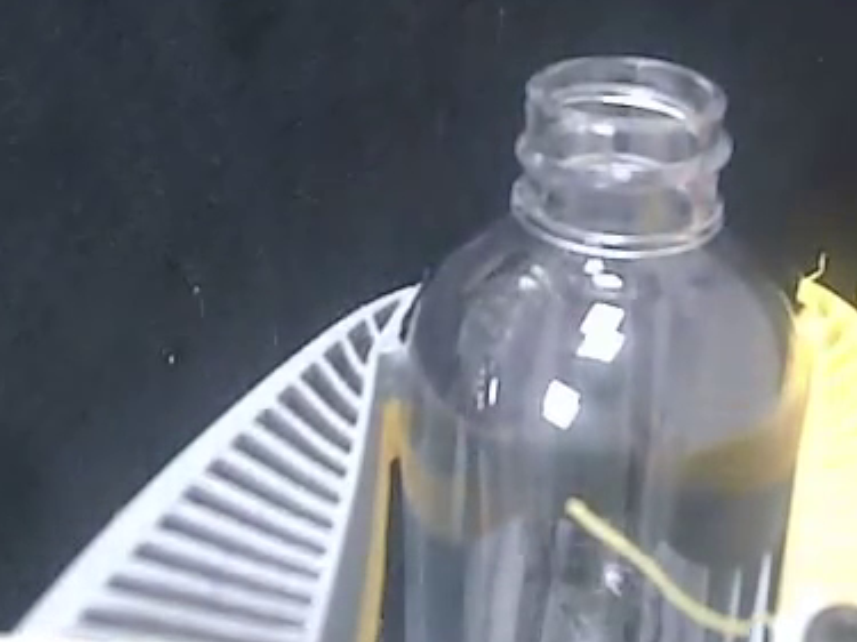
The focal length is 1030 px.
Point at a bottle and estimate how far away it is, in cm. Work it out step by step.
Position in the image: (599, 348)
Endpoints: (403, 397), (803, 397)
Size in pixels = 803 − 403 = 400 px
Real size ≈ 4.3 cm
Distance from the camera = focal length × real size / size in pixels = 1030 × 4.3 / 400 = 11.1 cm
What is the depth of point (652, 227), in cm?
11.1
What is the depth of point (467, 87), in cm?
21.4
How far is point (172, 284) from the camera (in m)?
0.20
